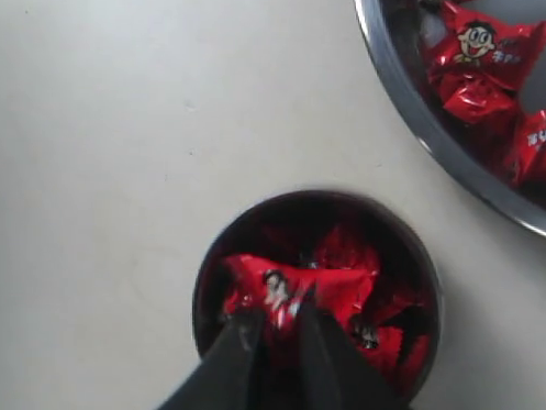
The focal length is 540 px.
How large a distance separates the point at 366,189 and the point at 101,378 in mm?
138

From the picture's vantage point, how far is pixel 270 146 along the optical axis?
0.225 meters

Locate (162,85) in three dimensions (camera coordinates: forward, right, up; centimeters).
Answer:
(23.5, -4.8, 5.2)

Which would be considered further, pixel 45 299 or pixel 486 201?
pixel 45 299

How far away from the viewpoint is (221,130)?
0.751 ft

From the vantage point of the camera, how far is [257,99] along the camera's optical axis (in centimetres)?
22.7

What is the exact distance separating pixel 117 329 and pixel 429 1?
0.182 metres

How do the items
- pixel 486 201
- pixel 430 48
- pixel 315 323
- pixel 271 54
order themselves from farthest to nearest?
1. pixel 271 54
2. pixel 430 48
3. pixel 486 201
4. pixel 315 323

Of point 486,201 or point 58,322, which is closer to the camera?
point 486,201

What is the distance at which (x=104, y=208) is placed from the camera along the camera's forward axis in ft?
0.778

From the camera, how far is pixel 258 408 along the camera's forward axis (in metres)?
0.108

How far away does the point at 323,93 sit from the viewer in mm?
222

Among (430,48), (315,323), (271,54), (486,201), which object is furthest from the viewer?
(271,54)

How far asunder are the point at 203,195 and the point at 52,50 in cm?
9.6

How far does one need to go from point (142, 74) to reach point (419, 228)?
134 mm

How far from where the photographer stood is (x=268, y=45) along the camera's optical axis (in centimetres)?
22.7

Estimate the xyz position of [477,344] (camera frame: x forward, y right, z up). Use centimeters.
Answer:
(20.7, 7.8, -5.3)

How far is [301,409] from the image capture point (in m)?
0.114

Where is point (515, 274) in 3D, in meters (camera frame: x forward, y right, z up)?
(0.205, 0.092, -0.026)

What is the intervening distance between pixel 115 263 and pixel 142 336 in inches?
1.31

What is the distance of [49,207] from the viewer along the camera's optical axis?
24.2 centimetres

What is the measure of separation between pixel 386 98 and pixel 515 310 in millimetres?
96

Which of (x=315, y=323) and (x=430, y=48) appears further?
(x=430, y=48)
